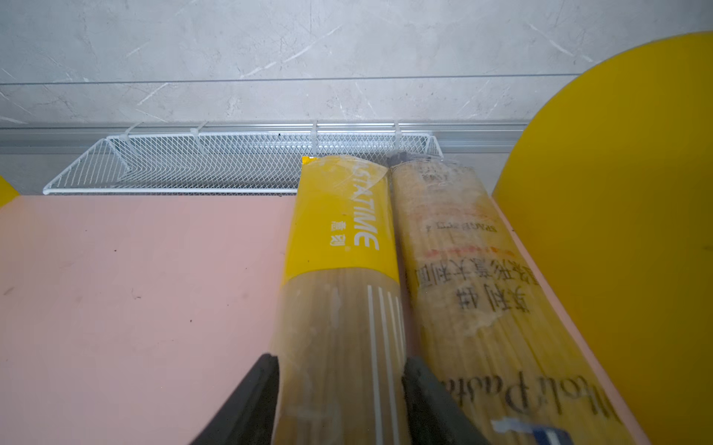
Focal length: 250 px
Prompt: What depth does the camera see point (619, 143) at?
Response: 121 millimeters

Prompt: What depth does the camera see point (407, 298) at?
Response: 152 millimeters

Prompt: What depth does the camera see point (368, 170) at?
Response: 209 millimeters

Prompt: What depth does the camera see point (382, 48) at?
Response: 272 millimeters

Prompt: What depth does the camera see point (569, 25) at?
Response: 248 millimeters

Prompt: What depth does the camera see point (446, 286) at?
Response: 130 millimeters

